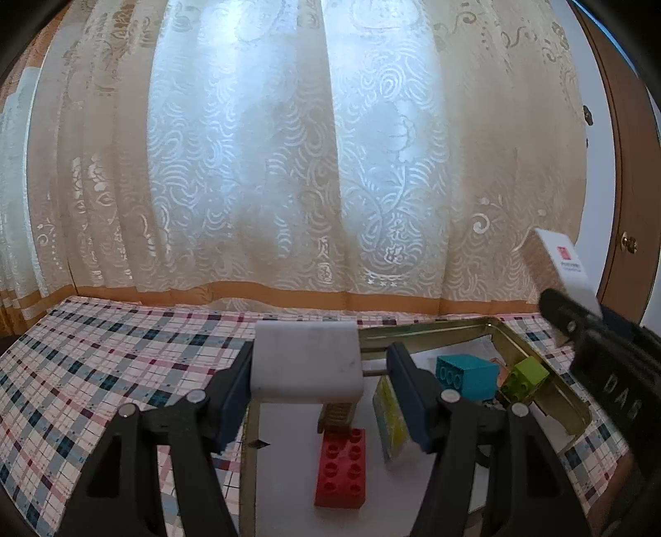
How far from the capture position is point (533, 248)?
12.3cm

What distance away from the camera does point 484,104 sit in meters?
0.229

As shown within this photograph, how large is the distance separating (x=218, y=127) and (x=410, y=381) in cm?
37.9

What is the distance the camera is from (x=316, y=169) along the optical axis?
0.278 m

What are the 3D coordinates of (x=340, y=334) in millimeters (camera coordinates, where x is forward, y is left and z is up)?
(111, -8, -23)

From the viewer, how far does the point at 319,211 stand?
30.6 cm

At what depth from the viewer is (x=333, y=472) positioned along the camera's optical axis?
0.426 ft

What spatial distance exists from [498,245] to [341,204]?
0.250m

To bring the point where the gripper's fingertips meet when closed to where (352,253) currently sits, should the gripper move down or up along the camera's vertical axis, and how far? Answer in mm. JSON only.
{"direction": "up", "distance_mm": 74}

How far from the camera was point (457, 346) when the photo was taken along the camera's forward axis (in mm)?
278

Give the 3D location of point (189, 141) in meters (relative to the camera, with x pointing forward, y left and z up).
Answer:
(0.274, 0.184, 0.195)

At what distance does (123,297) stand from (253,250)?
0.947 feet

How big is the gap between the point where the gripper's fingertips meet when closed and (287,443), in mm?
106

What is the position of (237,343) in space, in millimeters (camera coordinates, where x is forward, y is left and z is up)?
(302, 108, -78)

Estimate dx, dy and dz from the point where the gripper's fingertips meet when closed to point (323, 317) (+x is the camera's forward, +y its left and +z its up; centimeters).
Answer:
(22.9, -0.1, -1.6)

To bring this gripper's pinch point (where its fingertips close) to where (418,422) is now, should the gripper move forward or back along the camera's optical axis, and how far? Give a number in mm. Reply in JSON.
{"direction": "back", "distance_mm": 59}

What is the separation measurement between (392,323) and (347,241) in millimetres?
133

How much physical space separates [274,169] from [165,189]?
159mm

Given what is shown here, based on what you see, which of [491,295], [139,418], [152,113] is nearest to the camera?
[139,418]

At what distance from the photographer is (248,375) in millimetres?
97

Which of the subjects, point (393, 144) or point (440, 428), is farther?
point (393, 144)

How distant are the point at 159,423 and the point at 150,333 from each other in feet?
1.027

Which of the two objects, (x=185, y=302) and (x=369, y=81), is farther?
(x=185, y=302)

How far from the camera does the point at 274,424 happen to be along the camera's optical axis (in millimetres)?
188

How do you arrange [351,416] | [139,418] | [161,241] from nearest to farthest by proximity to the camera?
[139,418] < [351,416] < [161,241]

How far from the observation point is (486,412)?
6.6cm

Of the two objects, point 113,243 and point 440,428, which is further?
point 113,243
